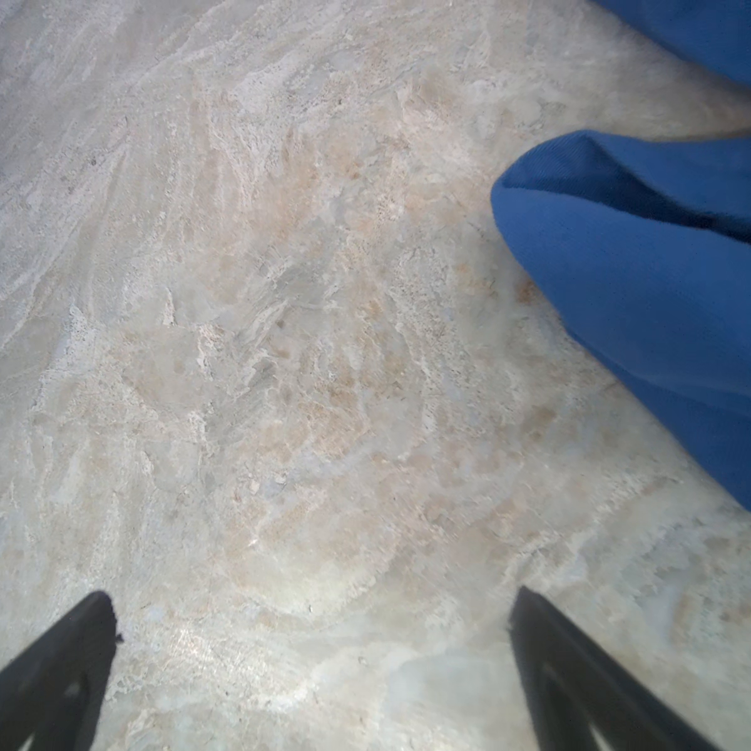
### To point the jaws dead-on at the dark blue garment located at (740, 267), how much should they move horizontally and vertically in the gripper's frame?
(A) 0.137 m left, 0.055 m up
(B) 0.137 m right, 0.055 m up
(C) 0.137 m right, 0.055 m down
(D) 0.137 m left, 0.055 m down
B

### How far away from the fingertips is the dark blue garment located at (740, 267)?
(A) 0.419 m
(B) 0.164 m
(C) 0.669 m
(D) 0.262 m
B

